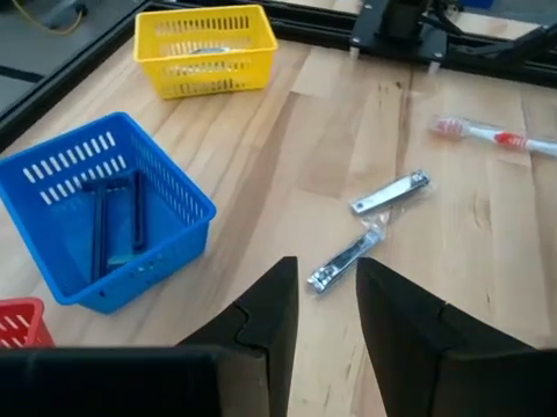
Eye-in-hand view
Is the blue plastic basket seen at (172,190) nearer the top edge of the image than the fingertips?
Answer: Yes.
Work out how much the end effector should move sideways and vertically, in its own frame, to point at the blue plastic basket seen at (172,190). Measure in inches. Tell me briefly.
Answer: It's 4.5 inches to the left and 1.4 inches down.
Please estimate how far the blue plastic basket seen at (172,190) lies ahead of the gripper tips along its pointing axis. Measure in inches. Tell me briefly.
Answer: That'd be 8.0 inches.
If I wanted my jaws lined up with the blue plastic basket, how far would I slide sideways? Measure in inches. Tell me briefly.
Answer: 4.5 inches to the left, roughly.
